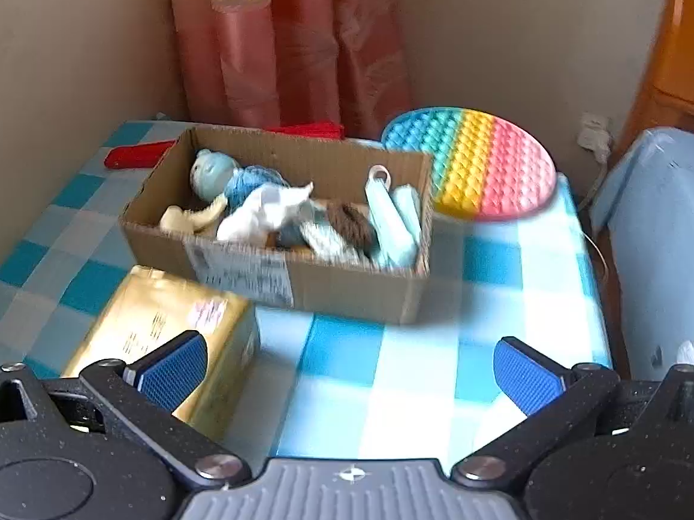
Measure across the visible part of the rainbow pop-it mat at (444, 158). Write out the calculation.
Actual span ≈ 19.3 cm
Edges: (381, 143), (554, 186)
Span in pixels = √((554 − 381)² + (186 − 143)²) = 178 px
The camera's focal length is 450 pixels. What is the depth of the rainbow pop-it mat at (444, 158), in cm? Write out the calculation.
Depth = focal length × actual span ÷ span in pixels = 450 × 19.3 ÷ 178 = 48.8 cm
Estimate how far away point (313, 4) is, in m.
0.558
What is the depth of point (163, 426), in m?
0.065
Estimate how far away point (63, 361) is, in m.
0.282
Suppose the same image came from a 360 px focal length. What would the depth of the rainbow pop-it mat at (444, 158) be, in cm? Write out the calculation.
Depth = focal length × actual span ÷ span in pixels = 360 × 19.3 ÷ 178 = 39.0 cm
